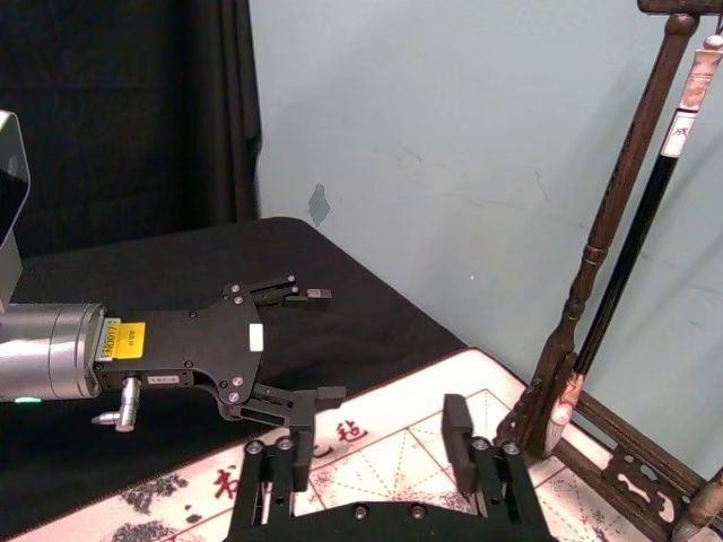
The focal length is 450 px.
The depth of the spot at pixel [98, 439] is 0.36 metres.
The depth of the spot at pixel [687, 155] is 0.30 metres.
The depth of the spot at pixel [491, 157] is 0.43 metres.
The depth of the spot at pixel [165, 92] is 0.76 metres.
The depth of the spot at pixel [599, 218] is 0.26 metres.
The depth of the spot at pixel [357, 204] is 0.63 metres.
